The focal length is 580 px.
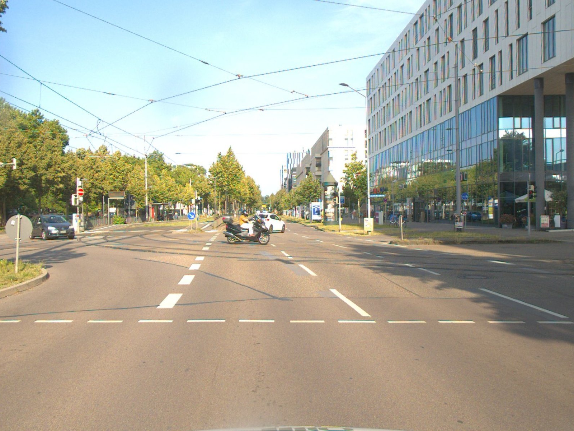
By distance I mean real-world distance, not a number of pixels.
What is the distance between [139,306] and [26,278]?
4033 millimetres

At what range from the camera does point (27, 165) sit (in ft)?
211

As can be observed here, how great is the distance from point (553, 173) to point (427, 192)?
71.1 ft

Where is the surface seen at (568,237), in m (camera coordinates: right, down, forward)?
(15.75, 1.17, 32.71)

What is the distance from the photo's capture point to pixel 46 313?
863cm

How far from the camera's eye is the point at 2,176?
5642 cm

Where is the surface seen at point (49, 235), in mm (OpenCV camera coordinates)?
(-14070, 1125, 34034)

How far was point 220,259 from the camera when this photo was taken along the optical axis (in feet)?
59.9

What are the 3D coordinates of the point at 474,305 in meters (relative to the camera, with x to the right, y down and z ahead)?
(3.05, 1.39, 9.48)

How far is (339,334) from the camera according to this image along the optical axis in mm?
7287

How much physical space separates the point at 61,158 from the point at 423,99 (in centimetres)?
4640

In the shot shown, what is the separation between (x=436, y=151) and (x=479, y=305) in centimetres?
5931

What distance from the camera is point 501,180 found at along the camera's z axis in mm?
49428

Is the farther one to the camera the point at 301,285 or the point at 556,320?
the point at 301,285

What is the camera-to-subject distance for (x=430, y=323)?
7.90 meters

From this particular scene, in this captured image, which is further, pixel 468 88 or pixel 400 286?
pixel 468 88

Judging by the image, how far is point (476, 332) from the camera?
24.5ft

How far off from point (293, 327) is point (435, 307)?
2695mm

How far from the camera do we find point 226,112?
2589cm

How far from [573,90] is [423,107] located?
3090 centimetres

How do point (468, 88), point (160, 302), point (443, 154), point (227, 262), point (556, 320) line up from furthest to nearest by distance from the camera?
point (443, 154)
point (468, 88)
point (227, 262)
point (160, 302)
point (556, 320)

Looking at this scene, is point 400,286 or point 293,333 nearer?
point 293,333

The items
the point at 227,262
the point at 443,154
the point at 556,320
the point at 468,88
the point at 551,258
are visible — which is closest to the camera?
the point at 556,320
